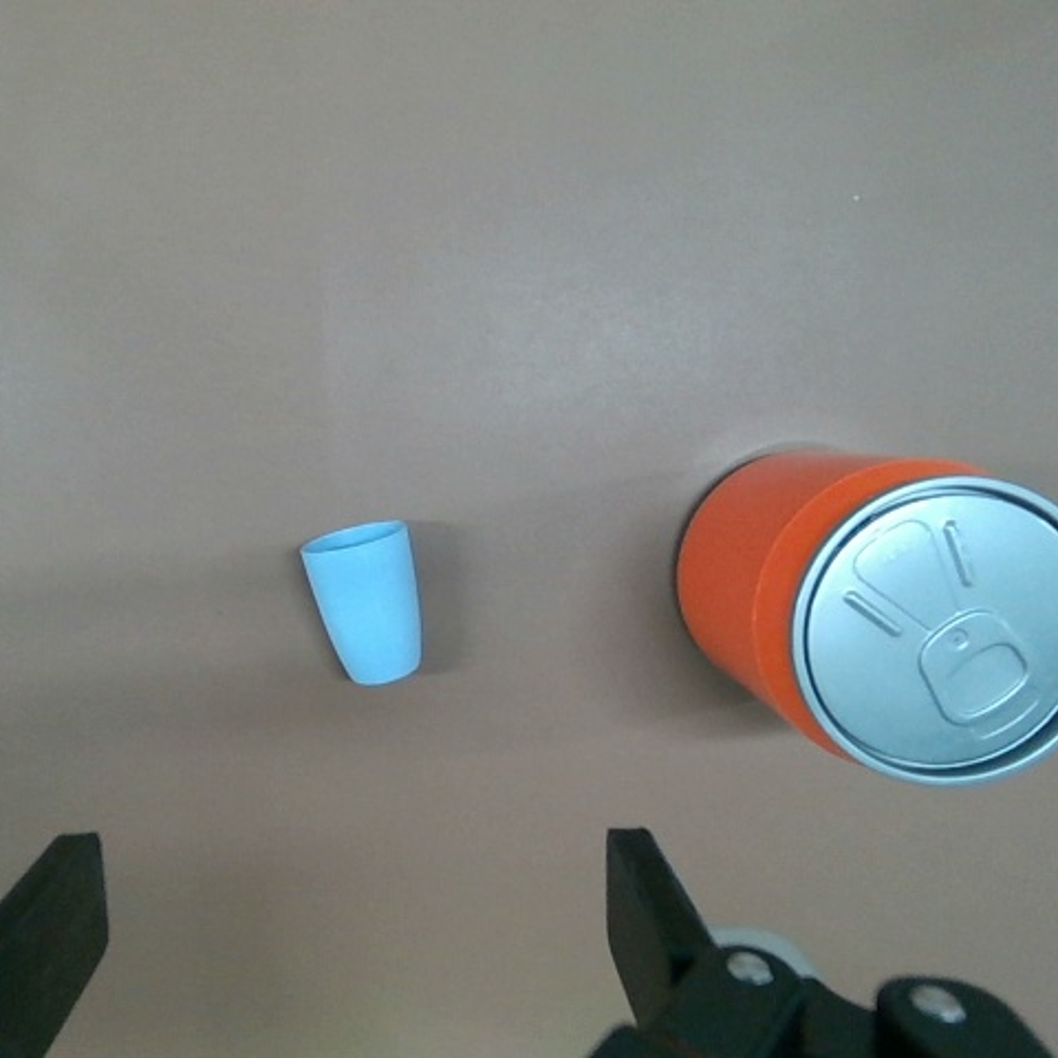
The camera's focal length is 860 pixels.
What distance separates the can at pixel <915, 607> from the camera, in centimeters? The can at pixel <915, 607> is at a depth of 43.5 cm.
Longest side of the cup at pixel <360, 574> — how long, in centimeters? The span of the cup at pixel <360, 574> along its longest direction is 12.4 cm.
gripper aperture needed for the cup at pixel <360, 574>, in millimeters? Width-wise, the cup at pixel <360, 574> comes in at 67 mm.
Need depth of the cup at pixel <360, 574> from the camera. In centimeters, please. From the viewpoint of this photo, the cup at pixel <360, 574> is 58.7 cm away.
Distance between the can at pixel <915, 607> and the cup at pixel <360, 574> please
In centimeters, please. The segment joining the can at pixel <915, 607> and the cup at pixel <360, 574> has a length of 33.1 cm.
